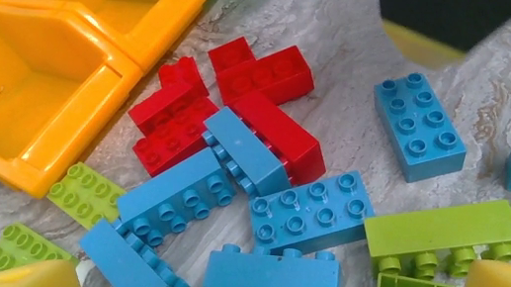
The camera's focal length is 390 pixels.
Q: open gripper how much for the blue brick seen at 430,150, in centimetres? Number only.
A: 3.2
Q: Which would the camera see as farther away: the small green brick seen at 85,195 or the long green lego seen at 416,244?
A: small green brick
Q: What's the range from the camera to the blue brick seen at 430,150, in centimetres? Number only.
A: 21.0
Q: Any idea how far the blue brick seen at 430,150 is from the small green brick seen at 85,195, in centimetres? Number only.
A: 21.3
